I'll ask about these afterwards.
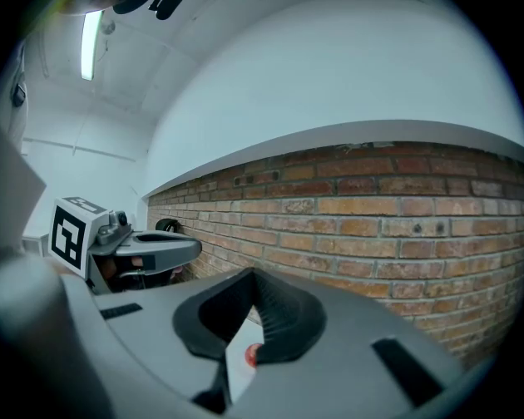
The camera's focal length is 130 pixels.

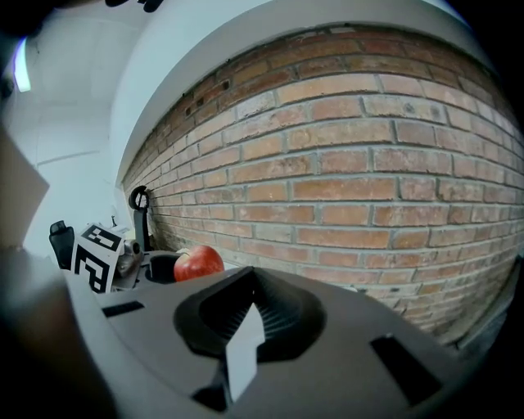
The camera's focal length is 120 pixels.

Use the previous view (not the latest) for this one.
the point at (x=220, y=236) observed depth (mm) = 580
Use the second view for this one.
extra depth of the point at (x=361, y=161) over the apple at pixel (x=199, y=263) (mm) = 45
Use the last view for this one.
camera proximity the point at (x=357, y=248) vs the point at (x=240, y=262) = point at (x=357, y=248)
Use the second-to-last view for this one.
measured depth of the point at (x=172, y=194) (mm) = 990
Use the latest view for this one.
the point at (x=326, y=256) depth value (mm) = 283
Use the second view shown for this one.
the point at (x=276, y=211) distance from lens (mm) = 314
